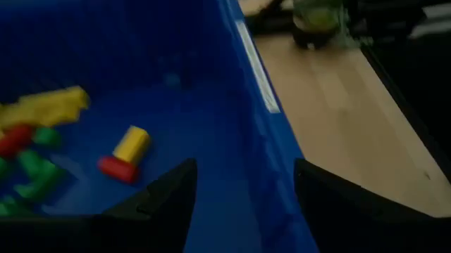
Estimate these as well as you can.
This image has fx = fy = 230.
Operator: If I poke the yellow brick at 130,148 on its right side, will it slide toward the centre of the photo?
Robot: No.
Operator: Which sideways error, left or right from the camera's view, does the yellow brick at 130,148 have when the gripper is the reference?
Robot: Left.
